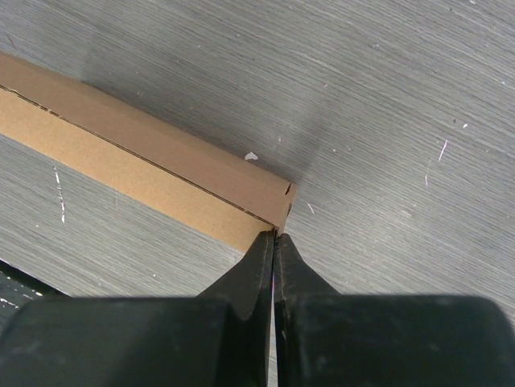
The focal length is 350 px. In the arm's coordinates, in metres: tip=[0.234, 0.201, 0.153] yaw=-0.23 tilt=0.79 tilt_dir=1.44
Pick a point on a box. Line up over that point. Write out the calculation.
Box: at (103, 137)
Where the gripper would land: (290, 204)
Error right in the image ≈ -0.074 m
Error up in the image ≈ 0.044 m
Image right, in the arm's axes = (cos(yaw), sin(yaw)) = (cos(-0.23), sin(-0.23)) = (0.974, -0.228)
Image up, in the arm's axes = (-sin(yaw), cos(yaw)) = (0.228, 0.974)
Move = error right × image right + error up × image up = -0.074 × (0.974, -0.228) + 0.044 × (0.228, 0.974) = (-0.062, 0.060) m
Goal = tip + move = (0.234, 0.201) + (-0.062, 0.060) = (0.172, 0.261) m
Distance to move = √((-0.062)² + 0.060²) = 0.086 m
Lined up to begin with (within 0.02 m)? 0.086 ≥ 0.02, so no
